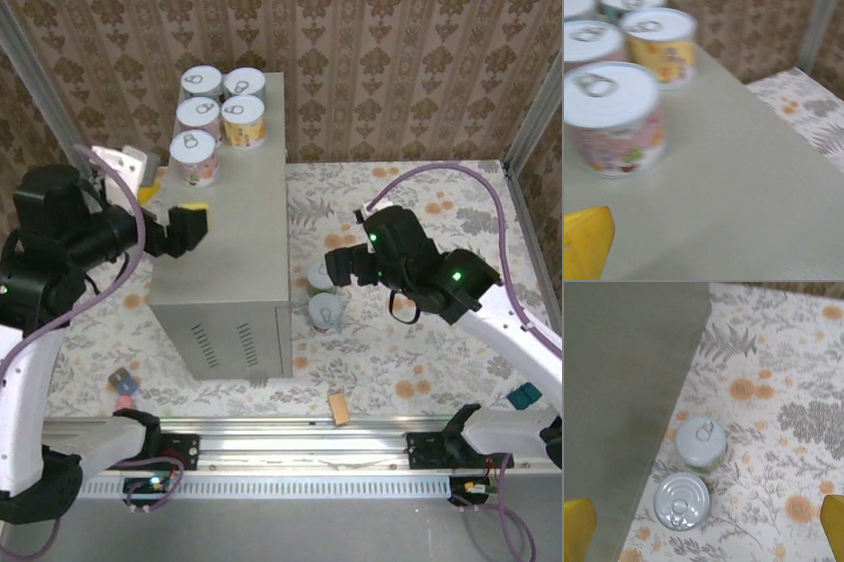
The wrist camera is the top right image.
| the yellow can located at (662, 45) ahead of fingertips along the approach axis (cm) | 18.8 |
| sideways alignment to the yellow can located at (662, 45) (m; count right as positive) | -0.074 |
